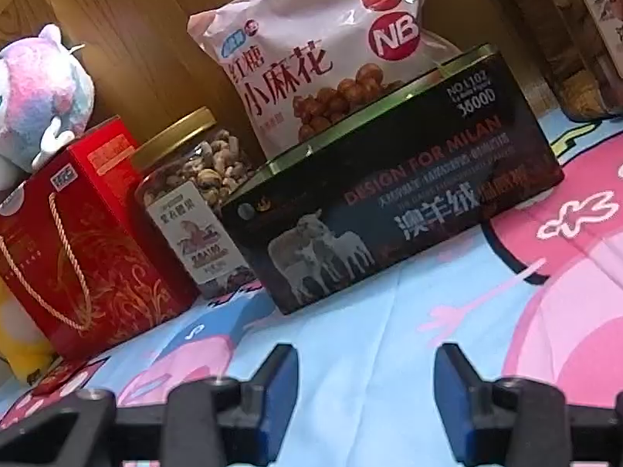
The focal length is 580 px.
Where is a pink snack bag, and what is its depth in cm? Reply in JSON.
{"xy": [323, 34], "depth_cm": 45.3}
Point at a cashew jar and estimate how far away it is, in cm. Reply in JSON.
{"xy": [196, 204], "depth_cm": 47.3}
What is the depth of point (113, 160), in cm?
51.4
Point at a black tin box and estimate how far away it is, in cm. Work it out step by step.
Pixel: (393, 196)
Opposite edges: (241, 252), (529, 106)
Span in the image = sqrt((529 - 241)^2 + (252 - 106)^2) = 323 px
Real span ≈ 19.4 cm
Distance = focal length * real span / span in the image = 580 * 19.4 / 323 = 34.8 cm
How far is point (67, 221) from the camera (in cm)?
49.9
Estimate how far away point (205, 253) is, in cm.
49.2
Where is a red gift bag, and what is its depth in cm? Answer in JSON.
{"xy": [84, 242], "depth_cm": 50.6}
